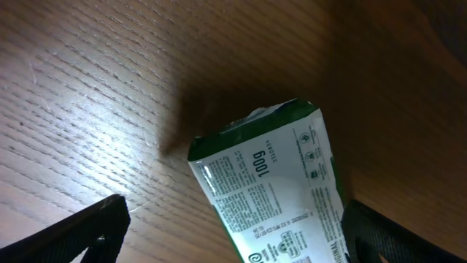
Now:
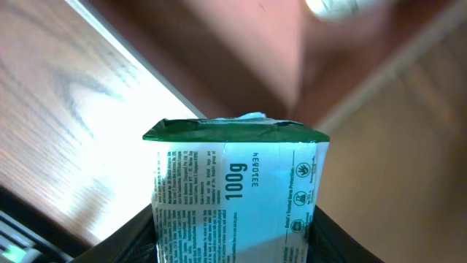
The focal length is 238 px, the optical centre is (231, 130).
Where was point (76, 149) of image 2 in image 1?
out of view
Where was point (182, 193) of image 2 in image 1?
moved
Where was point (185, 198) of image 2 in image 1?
moved
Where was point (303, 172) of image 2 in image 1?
moved
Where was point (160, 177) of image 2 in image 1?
moved
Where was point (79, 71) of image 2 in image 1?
out of view
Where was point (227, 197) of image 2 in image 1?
moved
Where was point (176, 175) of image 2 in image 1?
moved
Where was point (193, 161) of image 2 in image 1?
moved
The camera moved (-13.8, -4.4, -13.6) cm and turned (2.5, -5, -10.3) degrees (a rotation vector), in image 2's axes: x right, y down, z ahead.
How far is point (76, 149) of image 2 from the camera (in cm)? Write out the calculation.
Match in image 1: out of view, so can't triangulate
Estimated depth: about 26.2 cm
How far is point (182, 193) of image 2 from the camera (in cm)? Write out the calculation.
Match in image 1: it moved, so can't triangulate
Estimated depth: about 6.8 cm
